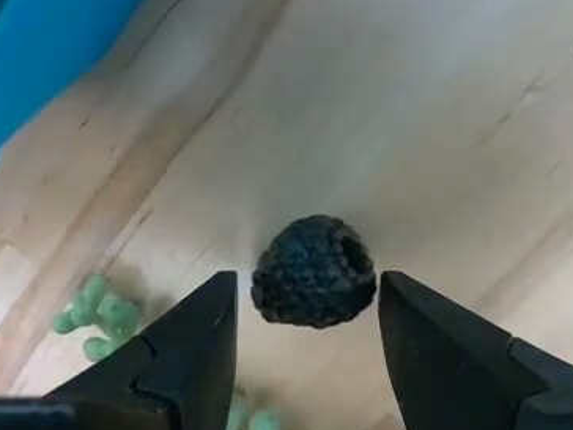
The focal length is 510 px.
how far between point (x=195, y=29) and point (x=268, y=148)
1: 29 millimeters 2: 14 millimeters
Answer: 1
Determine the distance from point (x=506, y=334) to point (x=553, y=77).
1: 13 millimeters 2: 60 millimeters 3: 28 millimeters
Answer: 2
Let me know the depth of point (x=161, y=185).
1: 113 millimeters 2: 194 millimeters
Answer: 1
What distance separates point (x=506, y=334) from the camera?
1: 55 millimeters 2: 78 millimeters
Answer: 2
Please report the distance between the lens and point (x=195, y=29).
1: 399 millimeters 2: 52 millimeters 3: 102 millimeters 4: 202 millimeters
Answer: 3
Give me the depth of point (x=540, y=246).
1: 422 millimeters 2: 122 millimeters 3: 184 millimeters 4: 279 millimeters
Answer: 2
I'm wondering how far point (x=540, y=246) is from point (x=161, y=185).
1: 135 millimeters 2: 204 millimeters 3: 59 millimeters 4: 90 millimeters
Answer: 4
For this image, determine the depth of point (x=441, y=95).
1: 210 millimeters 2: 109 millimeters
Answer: 2
